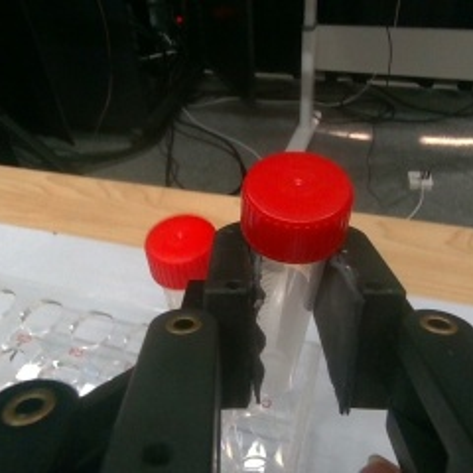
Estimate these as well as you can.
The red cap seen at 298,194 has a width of 1.6 cm.
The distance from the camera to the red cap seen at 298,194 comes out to 6.6 cm.
